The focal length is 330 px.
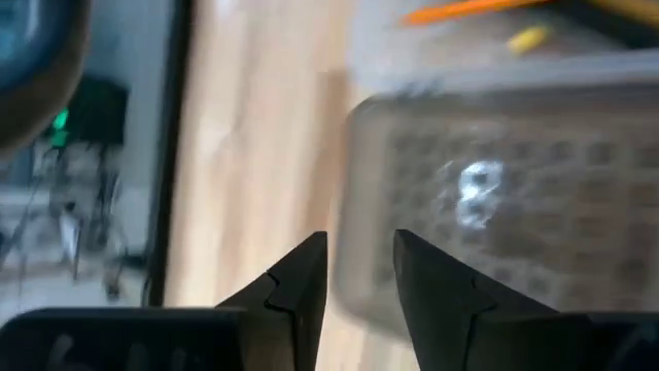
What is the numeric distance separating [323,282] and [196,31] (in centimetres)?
35.4

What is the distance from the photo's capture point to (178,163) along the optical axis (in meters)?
0.372

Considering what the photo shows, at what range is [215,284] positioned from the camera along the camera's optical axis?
33.5 cm

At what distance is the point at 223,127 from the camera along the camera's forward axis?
324 millimetres

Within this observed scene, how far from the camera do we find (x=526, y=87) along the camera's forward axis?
17.2cm

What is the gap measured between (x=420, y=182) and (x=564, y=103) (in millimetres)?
84

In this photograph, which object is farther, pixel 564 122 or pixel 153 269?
pixel 153 269

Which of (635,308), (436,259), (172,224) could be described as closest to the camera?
(436,259)

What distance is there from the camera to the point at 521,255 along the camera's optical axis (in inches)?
6.86

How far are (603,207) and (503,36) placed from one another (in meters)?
0.100

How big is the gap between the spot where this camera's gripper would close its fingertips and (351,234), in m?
0.129

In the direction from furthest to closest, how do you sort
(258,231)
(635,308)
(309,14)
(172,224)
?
(172,224) > (258,231) > (309,14) > (635,308)

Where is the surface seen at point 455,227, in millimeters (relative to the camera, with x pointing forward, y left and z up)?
(194, -72, -22)

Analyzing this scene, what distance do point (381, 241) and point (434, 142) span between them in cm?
7.3

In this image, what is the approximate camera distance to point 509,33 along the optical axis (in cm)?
17.7

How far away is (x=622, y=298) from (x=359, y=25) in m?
0.215

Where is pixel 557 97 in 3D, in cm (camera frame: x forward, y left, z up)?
(16.4, -11.2, 4.6)

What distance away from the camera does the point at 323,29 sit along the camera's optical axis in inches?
9.86

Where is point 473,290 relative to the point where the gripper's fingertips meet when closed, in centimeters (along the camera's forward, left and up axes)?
(-4.4, -1.8, -0.1)

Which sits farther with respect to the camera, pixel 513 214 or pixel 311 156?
pixel 311 156

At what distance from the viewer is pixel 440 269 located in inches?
2.96

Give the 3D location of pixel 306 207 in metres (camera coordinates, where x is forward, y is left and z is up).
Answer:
(0.263, 0.020, -0.014)

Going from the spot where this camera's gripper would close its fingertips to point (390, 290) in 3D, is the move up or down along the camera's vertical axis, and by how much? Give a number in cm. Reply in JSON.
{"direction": "down", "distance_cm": 4.7}

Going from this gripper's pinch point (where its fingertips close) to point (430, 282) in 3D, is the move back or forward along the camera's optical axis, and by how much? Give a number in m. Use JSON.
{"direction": "back", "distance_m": 0.035}

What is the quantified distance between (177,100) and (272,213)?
188 mm

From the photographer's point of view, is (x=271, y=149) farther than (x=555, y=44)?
Yes

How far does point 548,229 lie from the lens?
0.167 m
